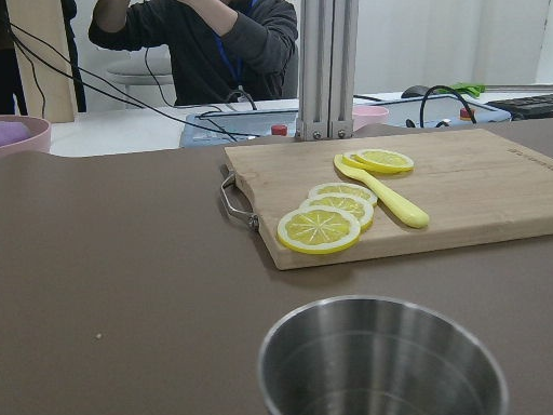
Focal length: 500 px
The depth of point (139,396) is twenty-five centimetres.
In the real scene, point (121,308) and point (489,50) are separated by two hundred fifty-one centimetres, point to point.
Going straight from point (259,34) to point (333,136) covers sixty-five centimetres.
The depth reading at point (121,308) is thirty-one centimetres.
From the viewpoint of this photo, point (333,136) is sixty-two centimetres away.
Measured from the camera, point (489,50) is two hundred forty centimetres away.
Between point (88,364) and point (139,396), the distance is four centimetres.
